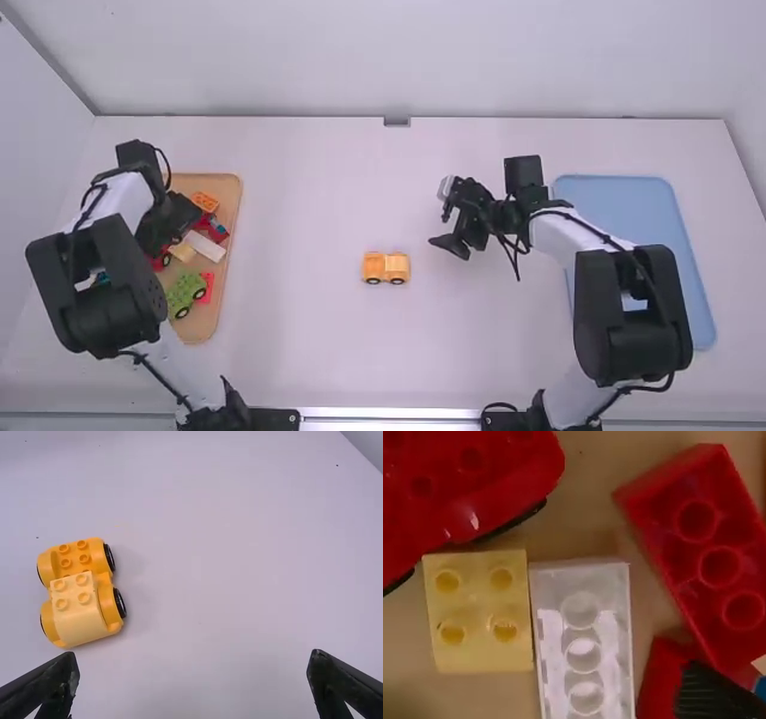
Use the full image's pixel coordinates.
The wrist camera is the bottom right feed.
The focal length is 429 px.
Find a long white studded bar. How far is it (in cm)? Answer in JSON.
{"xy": [584, 672], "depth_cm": 14.1}
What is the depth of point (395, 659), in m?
0.161
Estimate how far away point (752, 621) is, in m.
0.128
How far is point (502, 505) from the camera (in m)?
0.120
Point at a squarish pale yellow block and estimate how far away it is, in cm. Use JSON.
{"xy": [479, 612], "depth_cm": 13.3}
